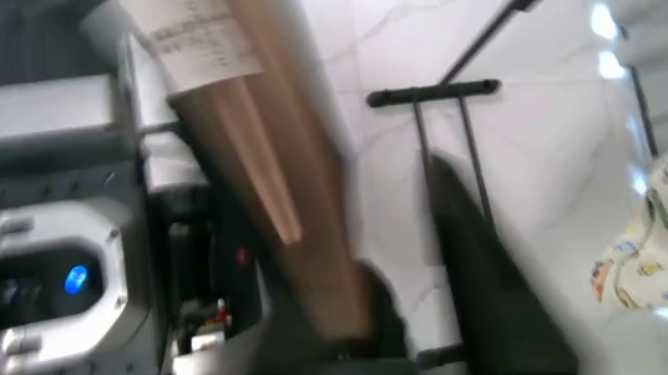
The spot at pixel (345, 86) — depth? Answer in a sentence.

Along the camera's viewing axis, the spot at pixel (345, 86) is 46.8 inches out.

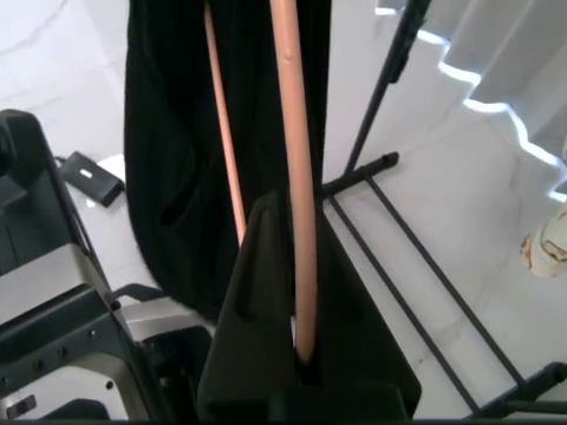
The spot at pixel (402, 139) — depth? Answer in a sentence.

Along the camera's viewing axis, the spot at pixel (402, 139) is 53.4 inches out.

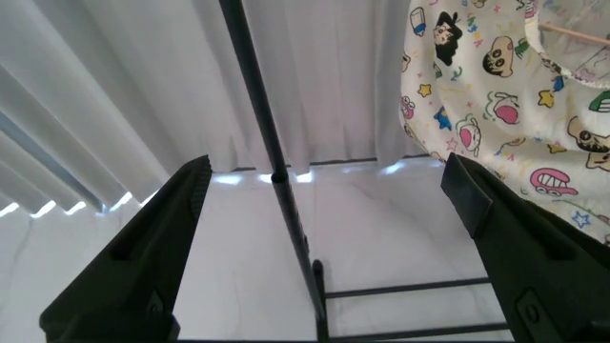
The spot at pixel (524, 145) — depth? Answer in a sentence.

Along the camera's viewing axis, the spot at pixel (524, 145) is 17.2 inches out.

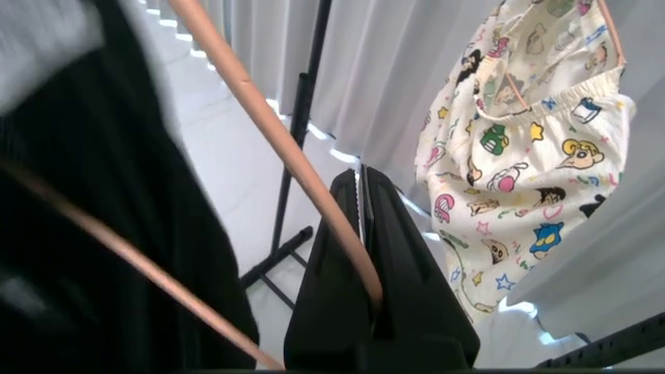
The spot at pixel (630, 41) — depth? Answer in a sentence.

Along the camera's viewing axis, the spot at pixel (630, 41) is 30.6 inches out.

